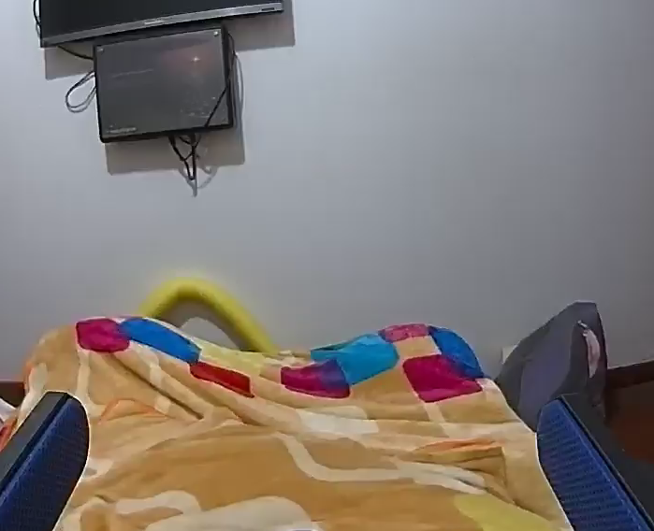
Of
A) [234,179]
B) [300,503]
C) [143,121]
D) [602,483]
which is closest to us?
[602,483]

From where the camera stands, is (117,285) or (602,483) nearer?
(602,483)

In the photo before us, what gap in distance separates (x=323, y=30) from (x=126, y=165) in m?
0.689

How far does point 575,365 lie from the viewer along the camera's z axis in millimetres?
1478

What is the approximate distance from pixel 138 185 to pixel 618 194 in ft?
4.847

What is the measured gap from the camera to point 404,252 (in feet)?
5.507

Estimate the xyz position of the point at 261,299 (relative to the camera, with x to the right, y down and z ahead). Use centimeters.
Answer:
(-19.3, 10.1, 169.8)

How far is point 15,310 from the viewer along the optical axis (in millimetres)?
1680

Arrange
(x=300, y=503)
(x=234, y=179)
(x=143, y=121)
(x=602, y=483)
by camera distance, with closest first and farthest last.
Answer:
(x=602, y=483) < (x=300, y=503) < (x=143, y=121) < (x=234, y=179)

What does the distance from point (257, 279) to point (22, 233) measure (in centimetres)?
76.1

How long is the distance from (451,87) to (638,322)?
101.8 centimetres

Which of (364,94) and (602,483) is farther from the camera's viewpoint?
(364,94)

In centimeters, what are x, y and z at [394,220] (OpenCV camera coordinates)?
(19.4, -13.0, 165.7)

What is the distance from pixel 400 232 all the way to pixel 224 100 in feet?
2.049

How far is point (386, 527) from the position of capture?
0.486m

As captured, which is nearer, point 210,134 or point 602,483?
point 602,483

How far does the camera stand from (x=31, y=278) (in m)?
1.659

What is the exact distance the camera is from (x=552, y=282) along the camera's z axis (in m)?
1.716

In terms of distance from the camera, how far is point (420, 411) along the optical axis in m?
0.853

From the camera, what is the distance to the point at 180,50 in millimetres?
1463

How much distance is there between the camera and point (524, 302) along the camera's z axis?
172.6 centimetres

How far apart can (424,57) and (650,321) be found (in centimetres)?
117.1

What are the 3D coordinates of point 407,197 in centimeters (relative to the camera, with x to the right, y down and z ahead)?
(23.1, -19.4, 164.2)
